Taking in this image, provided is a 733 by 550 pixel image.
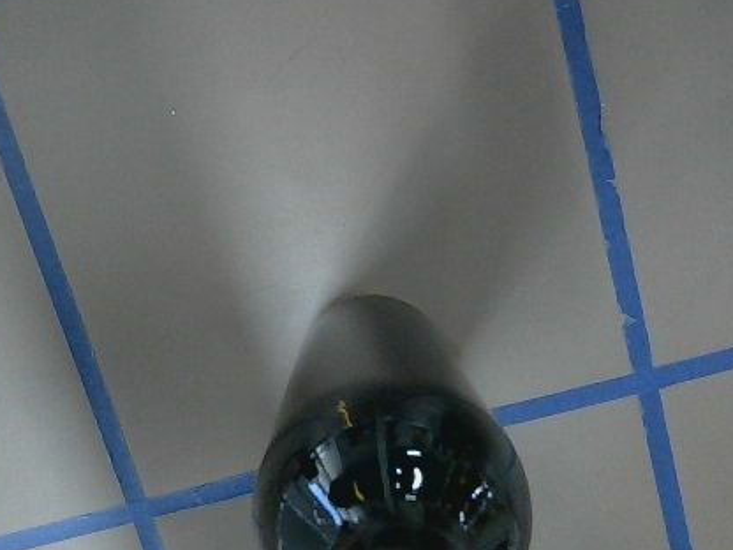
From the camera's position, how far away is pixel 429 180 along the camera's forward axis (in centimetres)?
34.8

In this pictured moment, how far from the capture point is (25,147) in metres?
0.349

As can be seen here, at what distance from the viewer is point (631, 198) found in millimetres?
348

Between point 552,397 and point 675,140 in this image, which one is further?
point 552,397

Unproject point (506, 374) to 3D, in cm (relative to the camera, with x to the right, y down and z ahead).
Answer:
(6.3, 4.5, 36.3)

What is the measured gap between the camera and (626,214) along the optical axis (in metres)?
0.349

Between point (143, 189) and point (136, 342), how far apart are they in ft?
0.226

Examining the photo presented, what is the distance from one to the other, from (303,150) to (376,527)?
0.675 feet

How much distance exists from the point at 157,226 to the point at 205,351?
0.195ft

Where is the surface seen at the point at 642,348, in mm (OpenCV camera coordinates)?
(122, 32, 360)

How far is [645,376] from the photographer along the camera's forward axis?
362mm

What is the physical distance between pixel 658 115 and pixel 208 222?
0.194m

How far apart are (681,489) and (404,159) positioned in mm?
197

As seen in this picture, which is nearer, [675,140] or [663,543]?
[675,140]

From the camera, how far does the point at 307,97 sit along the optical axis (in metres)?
0.343

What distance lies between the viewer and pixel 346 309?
33.6 cm

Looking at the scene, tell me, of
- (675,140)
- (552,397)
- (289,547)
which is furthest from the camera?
(552,397)

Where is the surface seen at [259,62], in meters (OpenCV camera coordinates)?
(-0.044, -0.088, 0.341)

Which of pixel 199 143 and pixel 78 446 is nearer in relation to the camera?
pixel 199 143

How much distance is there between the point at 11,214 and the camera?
35.5cm

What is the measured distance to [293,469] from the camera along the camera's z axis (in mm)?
200

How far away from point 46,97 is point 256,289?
0.119 meters

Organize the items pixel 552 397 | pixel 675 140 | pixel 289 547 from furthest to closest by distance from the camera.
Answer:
pixel 552 397
pixel 675 140
pixel 289 547
